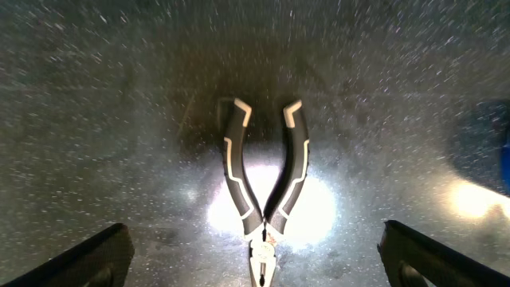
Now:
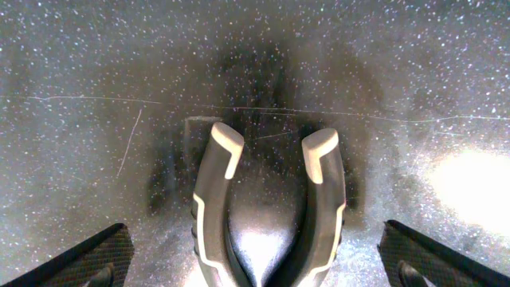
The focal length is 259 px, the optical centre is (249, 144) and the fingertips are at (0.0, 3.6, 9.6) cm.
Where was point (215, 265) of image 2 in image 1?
[238, 180]
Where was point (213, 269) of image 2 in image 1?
[236, 183]
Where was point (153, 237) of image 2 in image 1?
[197, 173]
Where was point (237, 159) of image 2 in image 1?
[249, 115]
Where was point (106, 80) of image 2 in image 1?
[175, 79]
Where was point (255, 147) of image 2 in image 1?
[257, 115]
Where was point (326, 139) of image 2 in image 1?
[295, 103]
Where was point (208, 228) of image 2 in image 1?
[233, 156]
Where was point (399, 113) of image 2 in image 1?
[335, 93]
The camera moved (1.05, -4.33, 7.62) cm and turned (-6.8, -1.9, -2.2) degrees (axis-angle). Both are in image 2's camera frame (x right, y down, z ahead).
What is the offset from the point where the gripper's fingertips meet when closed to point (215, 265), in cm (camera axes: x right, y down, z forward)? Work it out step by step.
Same point in image 1: (238, 180)
Lens distortion: small
Without the rotation = (238, 180) rotated by (6.8, 1.9, 2.2) degrees = (246, 149)
Shift in y = 149 - 265 = -116 px
Pixels from centre = 149 - 144 = 5 px
Depth = (focal length * move down - pixels from centre * move ahead) / shift = (259 * (-4.33) - 5 * 7.62) / (-116) = (-1121.47 - 38.1) / (-116) = -1159.57 / (-116) = 10.0 cm
Right of the camera = (x - centre x) * depth / focal length = (215 - 249) * 10.0 / 259 = -1.3 cm
Down from the camera = (y - centre y) * depth / focal length = (265 - 144) * 10.0 / 259 = 4.7 cm
From the fingertips = (right, down, depth) - fingertips = (-1.3, 4.7, 10.0) - (0.0, 3.6, 9.6) = (-1.3, 1.1, 0.4) cm
Is that point where the fingertips would close? maybe
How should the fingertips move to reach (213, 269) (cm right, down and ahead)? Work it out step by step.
Same point in image 1: (236, 183)
Lens distortion: small
Without the rotation = (236, 183) rotated by (6.8, 1.9, 2.2) degrees = (244, 152)
Shift in y = 152 - 269 = -117 px
Pixels from centre = 152 - 144 = 8 px
Depth = (focal length * move down - pixels from centre * move ahead) / shift = (259 * (-4.33) - 8 * 7.62) / (-117) = (-1121.47 - 60.96) / (-117) = -1182.43 / (-117) = 10.1 cm
Right of the camera = (x - centre x) * depth / focal length = (213 - 249) * 10.1 / 259 = -1.4 cm
Down from the camera = (y - centre y) * depth / focal length = (269 - 144) * 10.1 / 259 = 4.9 cm
From the fingertips = (right, down, depth) - fingertips = (-1.4, 4.9, 10.1) - (0.0, 3.6, 9.6) = (-1.4, 1.3, 0.5) cm
Is that point where the fingertips would close? maybe
